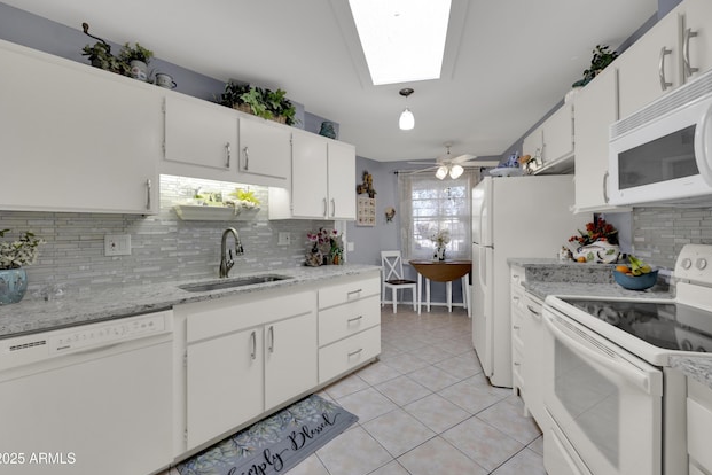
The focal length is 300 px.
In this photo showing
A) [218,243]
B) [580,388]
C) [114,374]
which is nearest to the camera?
[580,388]

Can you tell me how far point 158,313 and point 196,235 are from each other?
0.82m

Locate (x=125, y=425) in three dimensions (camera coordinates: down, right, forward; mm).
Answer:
(830, -1019, 1357)

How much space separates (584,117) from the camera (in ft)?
5.76

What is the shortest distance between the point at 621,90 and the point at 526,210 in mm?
985

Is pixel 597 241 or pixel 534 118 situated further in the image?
pixel 534 118

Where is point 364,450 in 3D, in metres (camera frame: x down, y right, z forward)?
(1.17, 0.05, 1.67)

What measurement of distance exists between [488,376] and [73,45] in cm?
351

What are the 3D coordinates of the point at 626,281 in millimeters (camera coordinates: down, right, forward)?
(225, 1380, 1520)

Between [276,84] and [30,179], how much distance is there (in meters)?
1.62

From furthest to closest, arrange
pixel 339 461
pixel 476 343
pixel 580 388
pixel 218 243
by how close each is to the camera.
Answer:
1. pixel 476 343
2. pixel 218 243
3. pixel 339 461
4. pixel 580 388

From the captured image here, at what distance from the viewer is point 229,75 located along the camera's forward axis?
7.33 ft

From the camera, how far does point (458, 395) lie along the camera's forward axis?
2.23 m

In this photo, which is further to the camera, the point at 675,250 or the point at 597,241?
the point at 597,241

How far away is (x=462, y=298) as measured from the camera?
481 cm

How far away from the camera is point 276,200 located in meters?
2.55

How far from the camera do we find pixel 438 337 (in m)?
3.45

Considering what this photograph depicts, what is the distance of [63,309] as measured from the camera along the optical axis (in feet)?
4.35

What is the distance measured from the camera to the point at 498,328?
7.78 feet

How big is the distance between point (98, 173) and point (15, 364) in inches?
35.8

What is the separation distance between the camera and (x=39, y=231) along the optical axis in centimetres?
158

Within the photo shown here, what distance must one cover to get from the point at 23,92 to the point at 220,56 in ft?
3.37
